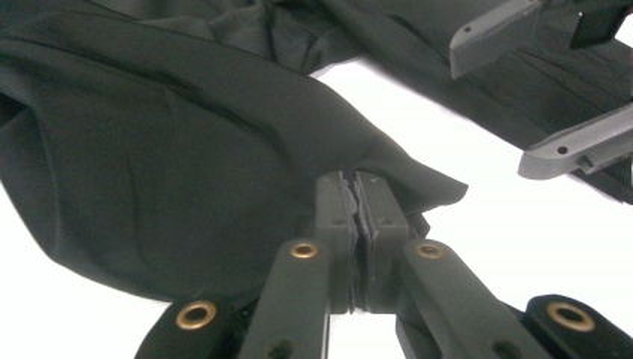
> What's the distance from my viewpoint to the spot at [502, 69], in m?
0.229 m
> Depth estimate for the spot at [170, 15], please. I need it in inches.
6.9 in
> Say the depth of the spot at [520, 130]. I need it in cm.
19.9 cm
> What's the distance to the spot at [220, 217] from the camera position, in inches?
4.2 in
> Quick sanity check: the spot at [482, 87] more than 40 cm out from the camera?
no
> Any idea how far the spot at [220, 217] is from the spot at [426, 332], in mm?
71 mm
